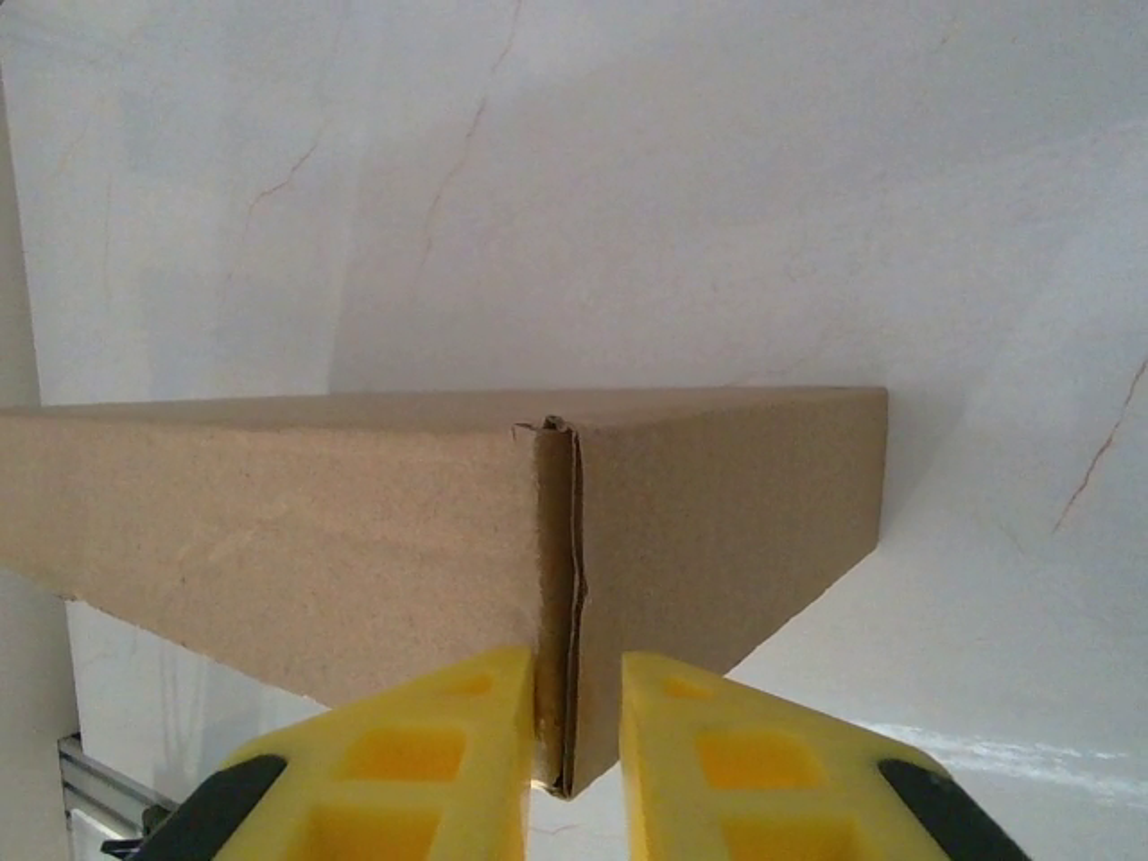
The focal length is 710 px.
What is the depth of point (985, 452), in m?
0.198
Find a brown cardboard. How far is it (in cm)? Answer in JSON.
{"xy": [336, 546], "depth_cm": 11.5}
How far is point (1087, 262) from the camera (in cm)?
18.1
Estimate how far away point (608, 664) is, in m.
0.096
